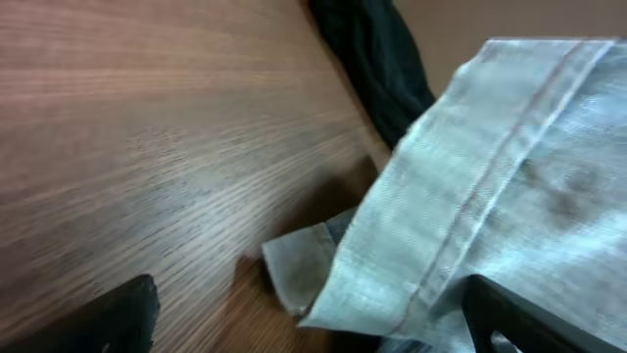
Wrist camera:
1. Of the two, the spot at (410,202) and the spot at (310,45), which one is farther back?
The spot at (310,45)
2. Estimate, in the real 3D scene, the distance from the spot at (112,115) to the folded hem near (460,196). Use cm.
12.9 centimetres
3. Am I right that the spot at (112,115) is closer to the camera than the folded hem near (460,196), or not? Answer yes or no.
No
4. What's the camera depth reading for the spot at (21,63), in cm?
10.3 centimetres
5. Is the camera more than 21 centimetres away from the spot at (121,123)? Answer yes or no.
No
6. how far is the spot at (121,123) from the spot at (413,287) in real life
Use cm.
12.3 centimetres
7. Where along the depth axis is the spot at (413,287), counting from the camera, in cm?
9.8 centimetres
